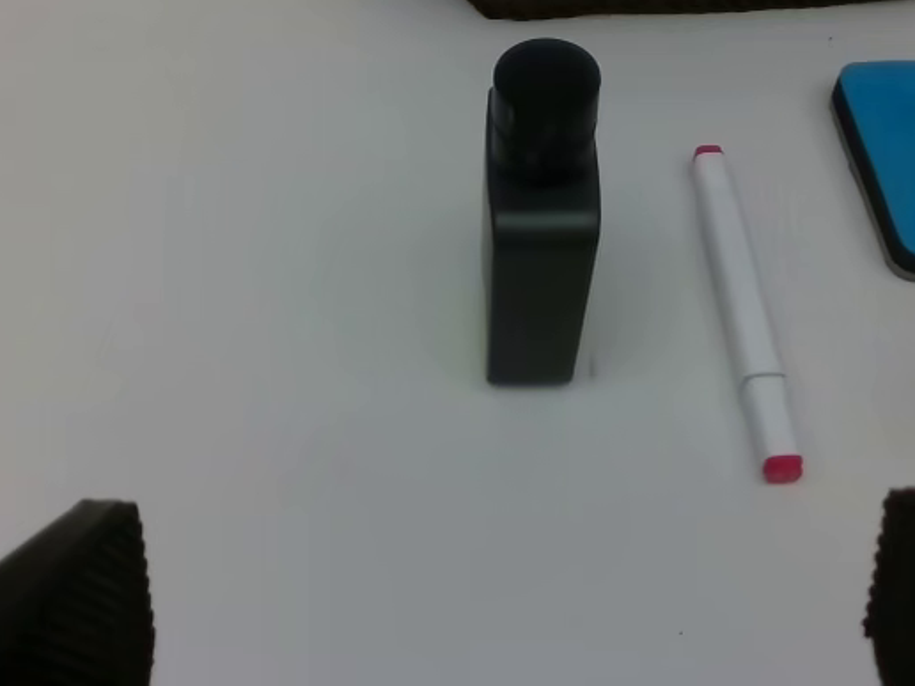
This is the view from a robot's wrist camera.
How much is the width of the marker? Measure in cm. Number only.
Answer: 1.6
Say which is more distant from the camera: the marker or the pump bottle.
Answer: marker
